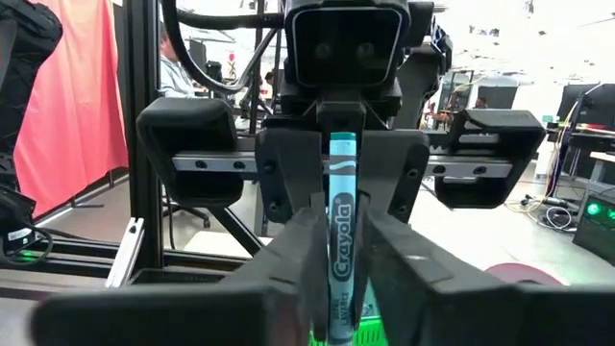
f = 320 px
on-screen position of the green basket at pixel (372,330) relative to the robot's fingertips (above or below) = below
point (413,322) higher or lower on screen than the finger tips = lower
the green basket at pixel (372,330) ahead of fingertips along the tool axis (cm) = 18
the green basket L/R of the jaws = right
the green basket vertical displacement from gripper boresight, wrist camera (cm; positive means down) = 25
